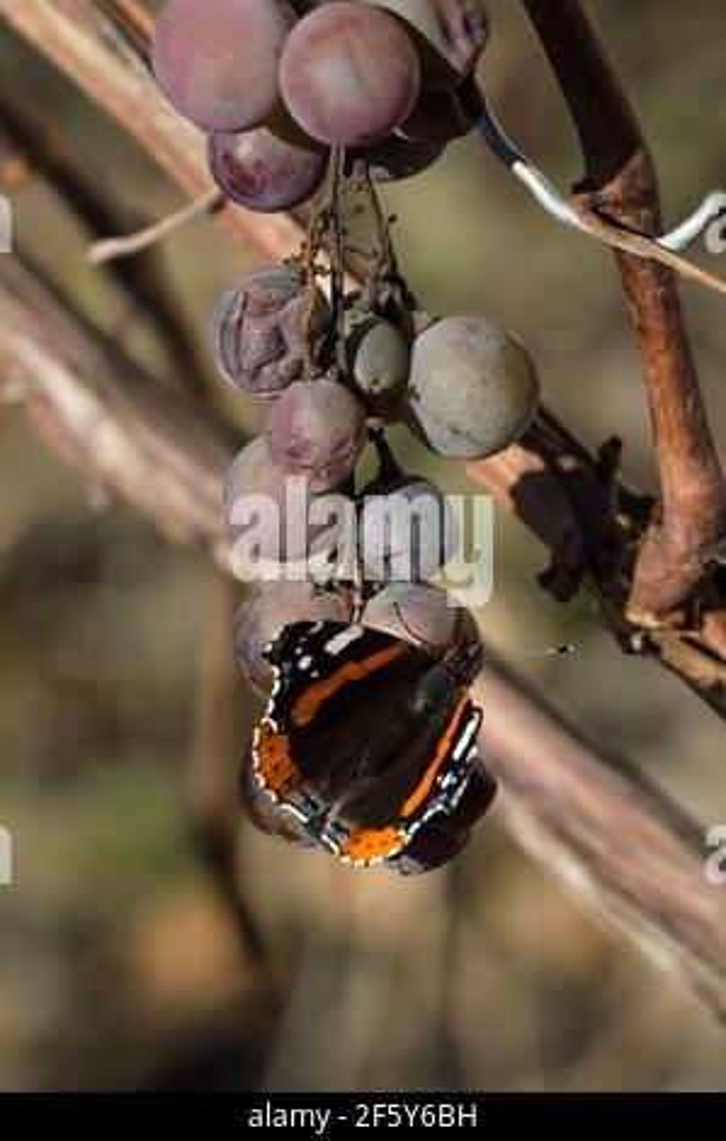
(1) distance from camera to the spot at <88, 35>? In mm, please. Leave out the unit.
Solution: 411
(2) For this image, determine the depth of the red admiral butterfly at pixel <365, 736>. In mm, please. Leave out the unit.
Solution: 320
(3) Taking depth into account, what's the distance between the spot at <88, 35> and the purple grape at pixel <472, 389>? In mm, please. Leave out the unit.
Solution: 144
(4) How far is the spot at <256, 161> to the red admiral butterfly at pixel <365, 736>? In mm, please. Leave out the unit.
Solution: 74
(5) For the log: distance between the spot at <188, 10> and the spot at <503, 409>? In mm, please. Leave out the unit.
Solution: 57
